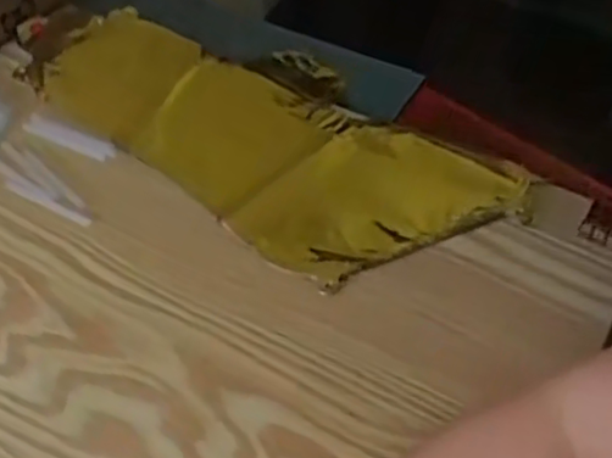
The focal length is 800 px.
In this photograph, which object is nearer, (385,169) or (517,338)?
(517,338)

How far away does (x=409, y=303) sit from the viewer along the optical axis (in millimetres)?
533

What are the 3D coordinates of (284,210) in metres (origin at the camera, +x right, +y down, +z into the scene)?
(-0.017, -0.014, 0.614)

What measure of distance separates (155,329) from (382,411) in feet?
0.492

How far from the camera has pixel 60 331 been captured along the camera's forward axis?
19.59 inches

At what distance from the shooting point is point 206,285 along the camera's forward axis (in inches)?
20.97

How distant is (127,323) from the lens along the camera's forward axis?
20.04 inches

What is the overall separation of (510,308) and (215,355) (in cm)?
19.6

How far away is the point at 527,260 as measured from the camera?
0.573m

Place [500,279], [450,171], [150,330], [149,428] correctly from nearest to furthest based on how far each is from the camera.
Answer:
[149,428] → [150,330] → [500,279] → [450,171]

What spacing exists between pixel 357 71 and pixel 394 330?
0.371 meters

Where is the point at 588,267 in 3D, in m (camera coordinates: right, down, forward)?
(0.194, 0.027, 0.574)

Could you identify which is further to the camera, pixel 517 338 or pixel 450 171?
pixel 450 171

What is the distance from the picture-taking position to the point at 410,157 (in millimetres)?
630

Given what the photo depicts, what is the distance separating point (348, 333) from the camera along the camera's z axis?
0.513 meters

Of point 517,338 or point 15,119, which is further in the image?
point 15,119

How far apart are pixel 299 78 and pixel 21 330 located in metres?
0.342

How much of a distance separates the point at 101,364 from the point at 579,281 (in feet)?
1.056

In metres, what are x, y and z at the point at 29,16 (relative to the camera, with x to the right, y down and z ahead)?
(-0.255, -0.197, 0.724)

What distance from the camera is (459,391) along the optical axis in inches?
19.38

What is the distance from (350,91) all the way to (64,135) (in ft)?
1.069

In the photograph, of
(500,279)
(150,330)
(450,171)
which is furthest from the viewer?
(450,171)

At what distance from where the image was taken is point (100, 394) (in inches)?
18.51
